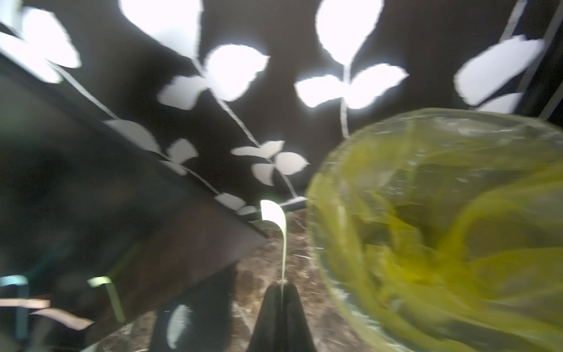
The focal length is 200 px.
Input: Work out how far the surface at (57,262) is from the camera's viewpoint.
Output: Roughly 7.9 in from the viewpoint.
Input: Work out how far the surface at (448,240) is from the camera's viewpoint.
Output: Roughly 12.3 in from the viewpoint.
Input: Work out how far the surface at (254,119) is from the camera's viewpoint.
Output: Roughly 14.9 in from the viewpoint.
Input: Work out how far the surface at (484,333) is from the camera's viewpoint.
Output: Roughly 6.2 in from the viewpoint.
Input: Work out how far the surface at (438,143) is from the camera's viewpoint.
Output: Roughly 9.4 in from the viewpoint.
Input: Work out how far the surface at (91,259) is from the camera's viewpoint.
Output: Roughly 8.3 in from the viewpoint.
